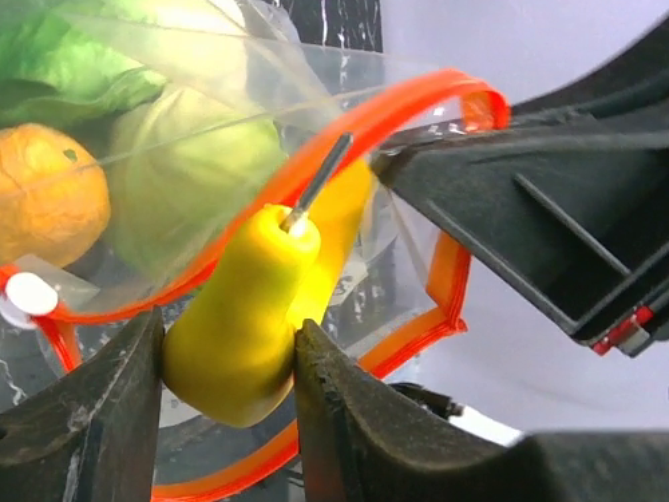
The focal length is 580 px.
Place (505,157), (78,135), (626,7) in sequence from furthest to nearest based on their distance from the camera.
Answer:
(626,7)
(78,135)
(505,157)

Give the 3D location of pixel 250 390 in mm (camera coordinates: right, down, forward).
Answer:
(-19, 31, 128)

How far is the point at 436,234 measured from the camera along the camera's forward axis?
0.187 meters

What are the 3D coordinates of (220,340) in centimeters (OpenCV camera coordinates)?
(-2.4, 1.9, 12.0)

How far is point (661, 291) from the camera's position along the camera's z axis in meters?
0.188

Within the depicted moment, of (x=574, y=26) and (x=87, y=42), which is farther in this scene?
(x=574, y=26)

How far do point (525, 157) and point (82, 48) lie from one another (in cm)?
15.8

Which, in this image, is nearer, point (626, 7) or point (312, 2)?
point (312, 2)

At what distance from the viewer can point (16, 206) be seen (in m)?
0.195

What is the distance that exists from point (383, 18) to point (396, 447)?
76.2 cm

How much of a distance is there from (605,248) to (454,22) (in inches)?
24.92

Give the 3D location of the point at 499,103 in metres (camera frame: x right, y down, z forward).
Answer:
(0.043, -0.039, 0.163)

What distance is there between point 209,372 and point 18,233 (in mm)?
118

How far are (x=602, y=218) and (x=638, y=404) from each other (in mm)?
632

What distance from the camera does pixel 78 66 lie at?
20.3 cm

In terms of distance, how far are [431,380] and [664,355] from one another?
0.280 metres

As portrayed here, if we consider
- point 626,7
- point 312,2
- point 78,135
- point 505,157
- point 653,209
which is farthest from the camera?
point 626,7

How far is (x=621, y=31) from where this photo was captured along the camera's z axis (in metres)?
0.673

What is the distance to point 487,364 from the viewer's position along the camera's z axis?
2.681 ft

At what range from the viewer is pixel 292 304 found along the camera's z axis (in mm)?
127

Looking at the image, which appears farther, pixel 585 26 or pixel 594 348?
pixel 585 26

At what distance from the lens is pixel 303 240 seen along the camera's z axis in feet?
0.366

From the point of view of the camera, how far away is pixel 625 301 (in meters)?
0.188
